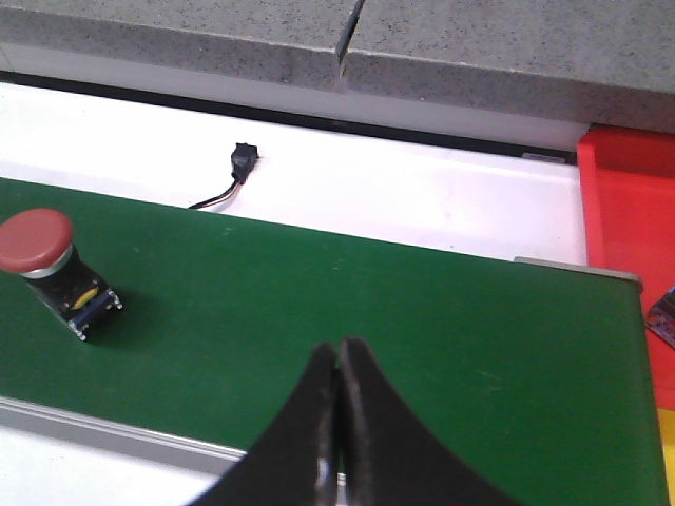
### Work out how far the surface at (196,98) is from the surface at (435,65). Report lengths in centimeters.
25.0

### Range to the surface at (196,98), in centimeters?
53.8

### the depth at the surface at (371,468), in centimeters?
6.7

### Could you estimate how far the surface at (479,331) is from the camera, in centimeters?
30.5

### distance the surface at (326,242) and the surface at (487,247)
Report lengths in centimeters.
15.5

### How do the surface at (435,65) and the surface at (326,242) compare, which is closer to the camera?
surface at (326,242)

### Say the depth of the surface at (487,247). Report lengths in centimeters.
42.7

